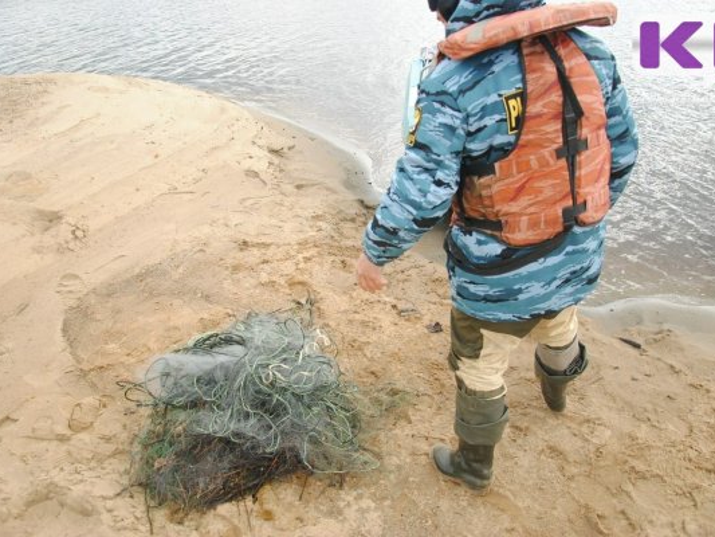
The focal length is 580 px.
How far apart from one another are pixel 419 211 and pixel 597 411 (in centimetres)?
168

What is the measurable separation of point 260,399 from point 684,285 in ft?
10.4

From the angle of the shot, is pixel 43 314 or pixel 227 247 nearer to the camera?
pixel 43 314

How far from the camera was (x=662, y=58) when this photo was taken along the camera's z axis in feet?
25.5

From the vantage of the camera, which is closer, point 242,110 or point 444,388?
point 444,388

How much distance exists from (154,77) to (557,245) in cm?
889

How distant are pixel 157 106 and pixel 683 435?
20.6ft

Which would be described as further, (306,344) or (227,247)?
(227,247)

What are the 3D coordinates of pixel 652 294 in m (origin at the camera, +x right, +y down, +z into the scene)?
(2.04, 0.18, 4.04)

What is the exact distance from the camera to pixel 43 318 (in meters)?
3.49

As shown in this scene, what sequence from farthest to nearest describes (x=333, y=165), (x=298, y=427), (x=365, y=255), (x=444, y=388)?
(x=333, y=165) > (x=444, y=388) > (x=298, y=427) > (x=365, y=255)

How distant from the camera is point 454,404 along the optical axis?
9.68 feet

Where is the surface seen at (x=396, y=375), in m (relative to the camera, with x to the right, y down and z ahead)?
(0.21, 0.57, 3.14)

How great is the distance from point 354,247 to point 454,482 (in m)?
2.21

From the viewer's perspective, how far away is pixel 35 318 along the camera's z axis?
11.4 ft

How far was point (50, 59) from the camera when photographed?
10.4m

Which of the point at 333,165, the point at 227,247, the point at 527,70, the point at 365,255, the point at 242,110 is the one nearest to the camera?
the point at 527,70

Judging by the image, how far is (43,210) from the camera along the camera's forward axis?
15.2 feet

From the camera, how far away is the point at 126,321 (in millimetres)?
3483

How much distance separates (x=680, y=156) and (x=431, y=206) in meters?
4.68

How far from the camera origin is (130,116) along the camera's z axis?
21.3ft

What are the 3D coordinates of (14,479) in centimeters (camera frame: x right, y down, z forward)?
(-139, 86, 235)

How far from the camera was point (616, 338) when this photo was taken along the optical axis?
3.51 metres
